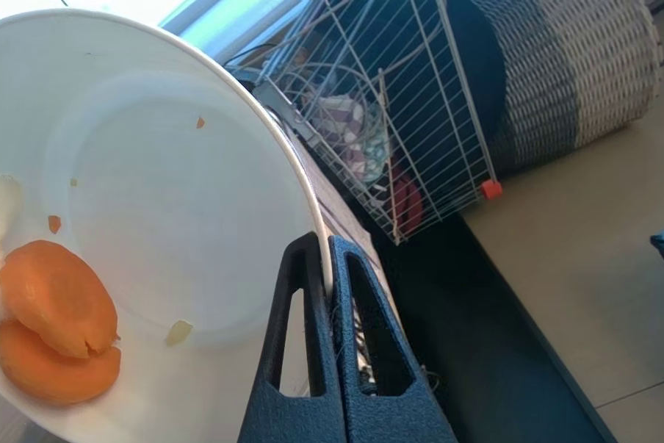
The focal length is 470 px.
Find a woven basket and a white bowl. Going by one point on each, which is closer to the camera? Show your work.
Woven basket: pixel (579, 45), depth ≈ 82.2 cm
White bowl: pixel (64, 101), depth ≈ 14.6 cm
Depths: 14.6 < 82.2
Closer to the camera: white bowl
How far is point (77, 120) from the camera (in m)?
0.153
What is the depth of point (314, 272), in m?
0.121
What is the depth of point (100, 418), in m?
0.173
